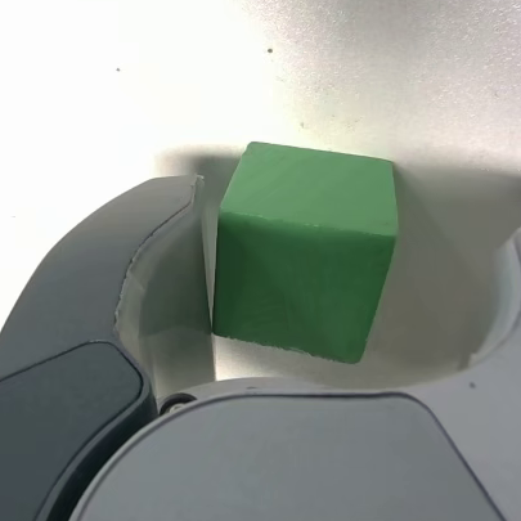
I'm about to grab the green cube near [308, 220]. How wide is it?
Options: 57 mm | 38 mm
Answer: 38 mm
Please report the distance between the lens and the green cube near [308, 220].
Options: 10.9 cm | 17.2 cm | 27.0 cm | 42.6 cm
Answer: 10.9 cm
